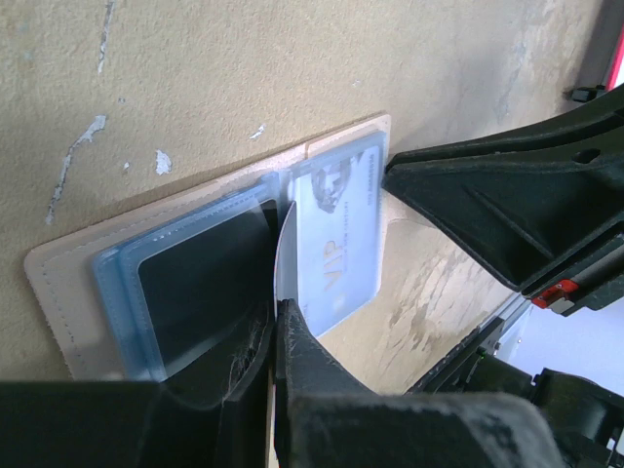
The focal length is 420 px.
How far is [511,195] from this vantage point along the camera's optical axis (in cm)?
18.3

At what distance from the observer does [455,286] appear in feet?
1.237

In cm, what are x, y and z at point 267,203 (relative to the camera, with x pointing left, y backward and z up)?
(1.6, -15.3, 1.1)

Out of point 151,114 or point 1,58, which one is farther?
point 151,114

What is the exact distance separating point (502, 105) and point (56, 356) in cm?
31.2

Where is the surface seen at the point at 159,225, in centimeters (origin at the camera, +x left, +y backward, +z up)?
(4.6, -12.4, 0.2)

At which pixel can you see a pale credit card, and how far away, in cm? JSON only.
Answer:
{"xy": [337, 244], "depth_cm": 19.7}

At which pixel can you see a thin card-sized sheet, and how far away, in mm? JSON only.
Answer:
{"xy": [284, 244], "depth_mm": 166}

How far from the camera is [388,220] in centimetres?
23.3

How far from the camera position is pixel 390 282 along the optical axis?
0.879ft

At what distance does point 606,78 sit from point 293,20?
41.0 centimetres

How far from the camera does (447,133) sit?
25.5cm

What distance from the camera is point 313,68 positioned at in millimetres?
152

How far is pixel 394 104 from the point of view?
20.1 cm

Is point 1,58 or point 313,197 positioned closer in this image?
point 1,58

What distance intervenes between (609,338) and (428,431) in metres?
0.763

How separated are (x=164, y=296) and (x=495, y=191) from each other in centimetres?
14.3

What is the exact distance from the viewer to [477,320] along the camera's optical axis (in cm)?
48.5

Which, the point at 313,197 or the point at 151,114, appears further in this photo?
the point at 313,197
